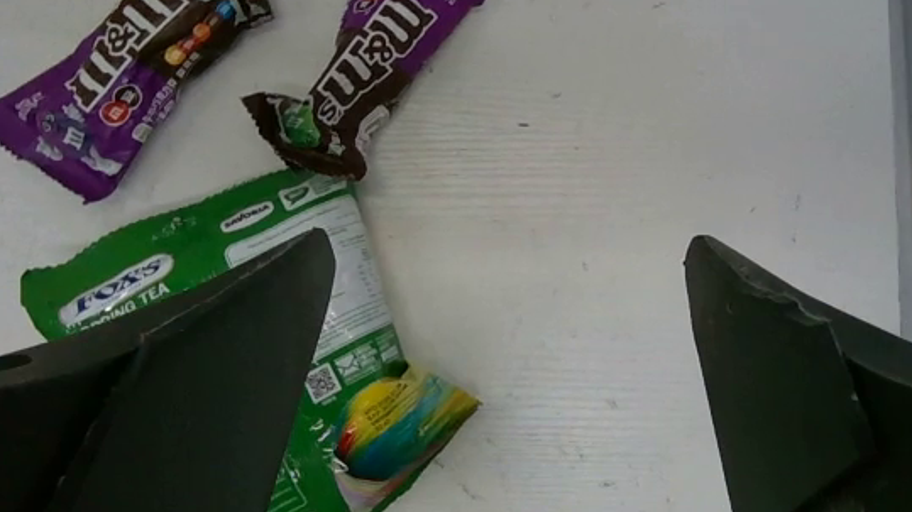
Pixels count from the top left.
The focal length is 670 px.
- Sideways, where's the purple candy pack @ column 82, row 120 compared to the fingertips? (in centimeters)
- 18.8 centimeters to the left to line up with the purple candy pack @ column 82, row 120.
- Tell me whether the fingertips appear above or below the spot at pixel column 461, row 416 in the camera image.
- In the camera image, the fingertips are above the spot at pixel column 461, row 416.
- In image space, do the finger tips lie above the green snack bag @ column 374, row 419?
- Yes.
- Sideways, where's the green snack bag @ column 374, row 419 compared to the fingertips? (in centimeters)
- 5.7 centimeters to the left to line up with the green snack bag @ column 374, row 419.
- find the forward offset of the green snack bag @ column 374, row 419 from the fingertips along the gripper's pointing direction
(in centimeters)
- 0.8 centimeters or so.
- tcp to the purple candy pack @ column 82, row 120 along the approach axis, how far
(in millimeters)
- Around 112 millimeters forward.
